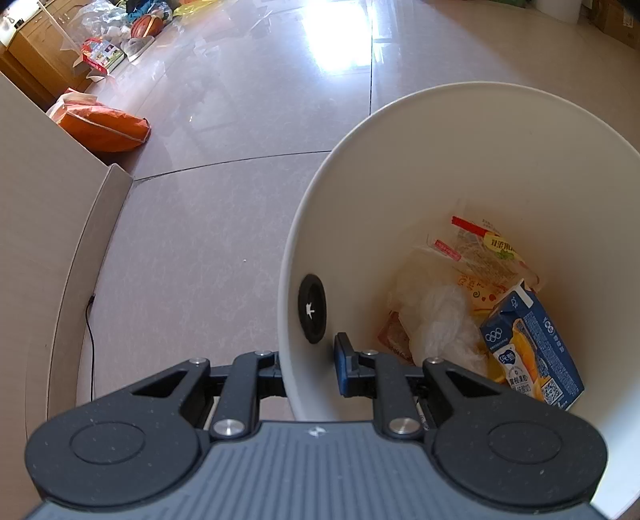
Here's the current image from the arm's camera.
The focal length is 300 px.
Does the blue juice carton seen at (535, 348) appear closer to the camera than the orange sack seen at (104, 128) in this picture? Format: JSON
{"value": true}
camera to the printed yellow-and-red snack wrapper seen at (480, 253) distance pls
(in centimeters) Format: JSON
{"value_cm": 23.0}
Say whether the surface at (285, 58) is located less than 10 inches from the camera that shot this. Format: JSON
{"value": false}
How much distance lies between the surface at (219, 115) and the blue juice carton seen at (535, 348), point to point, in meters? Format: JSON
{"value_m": 0.732}
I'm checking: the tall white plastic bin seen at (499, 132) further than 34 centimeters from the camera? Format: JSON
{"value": false}
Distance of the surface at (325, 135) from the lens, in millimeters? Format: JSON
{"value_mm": 497}
